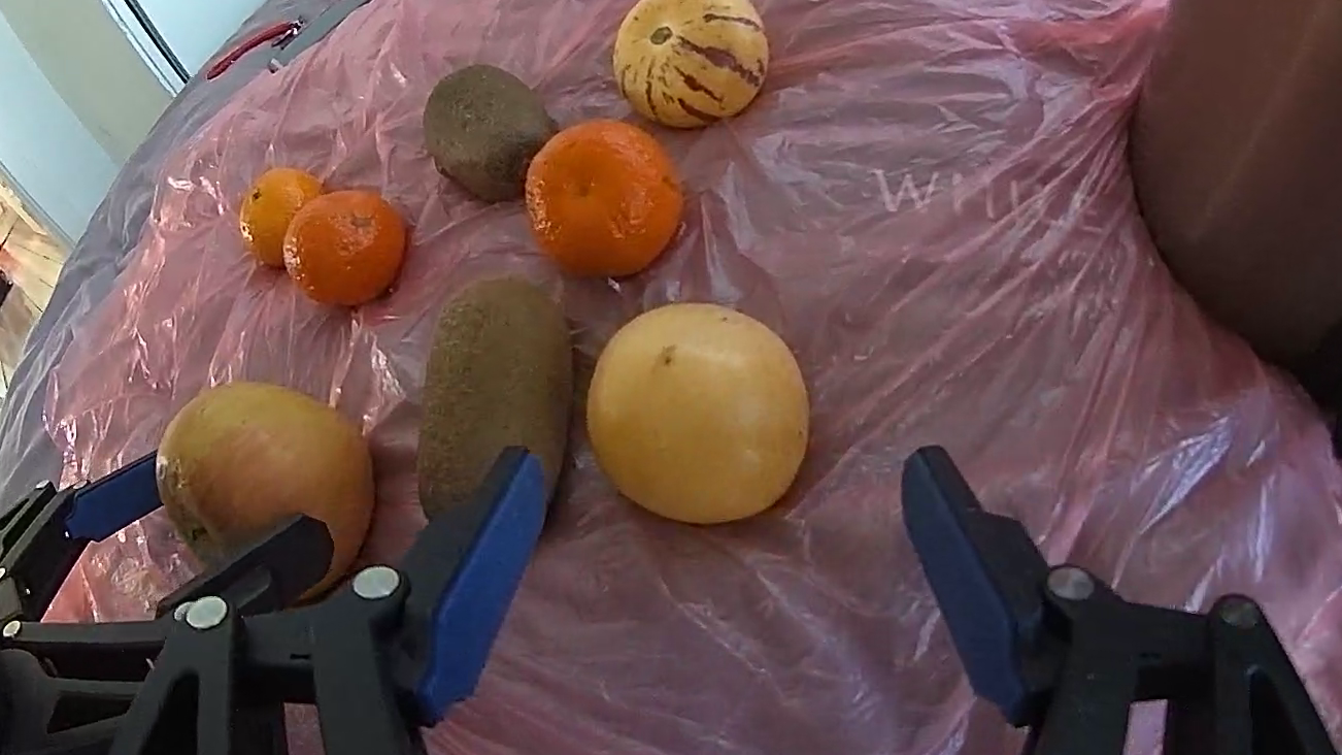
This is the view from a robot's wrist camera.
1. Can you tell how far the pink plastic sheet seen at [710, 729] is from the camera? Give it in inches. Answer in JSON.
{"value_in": 4.1}
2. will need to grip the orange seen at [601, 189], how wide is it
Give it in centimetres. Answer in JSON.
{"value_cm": 4.5}
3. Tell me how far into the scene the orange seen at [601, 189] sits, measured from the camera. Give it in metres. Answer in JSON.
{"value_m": 0.169}
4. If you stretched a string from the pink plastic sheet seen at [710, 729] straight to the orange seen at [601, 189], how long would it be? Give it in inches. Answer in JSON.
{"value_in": 5.3}
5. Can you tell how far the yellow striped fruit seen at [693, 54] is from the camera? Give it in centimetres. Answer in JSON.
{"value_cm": 19.3}
